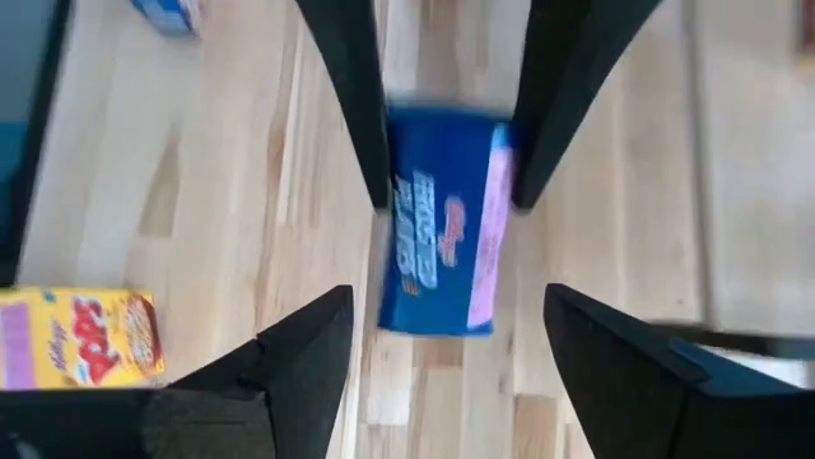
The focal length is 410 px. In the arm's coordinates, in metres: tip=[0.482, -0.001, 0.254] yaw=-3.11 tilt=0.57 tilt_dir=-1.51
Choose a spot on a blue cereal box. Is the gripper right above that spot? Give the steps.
Blue cereal box: at (451, 145)
Spot straight below the gripper: (453, 302)
Offset right in the image ≈ -0.001 m
Offset up in the image ≈ 0.039 m
Image right, in the arm's axes = (cos(yaw), sin(yaw)) = (cos(-3.11), sin(-3.11)) = (-1.000, -0.032)
Image up, in the arm's axes = (-sin(yaw), cos(yaw)) = (0.032, -1.000)
Move = offset right · image right + offset up · image up = -0.001 · (-1.000, -0.032) + 0.039 · (0.032, -1.000) = (0.002, -0.039) m
Target = tip + move = (0.482, -0.001) + (0.002, -0.039) = (0.484, -0.040) m
Distance to move = √(0.002² + (-0.039)²) = 0.039 m
Lined up (within 0.02 m)? 0.039 ≥ 0.02, so no
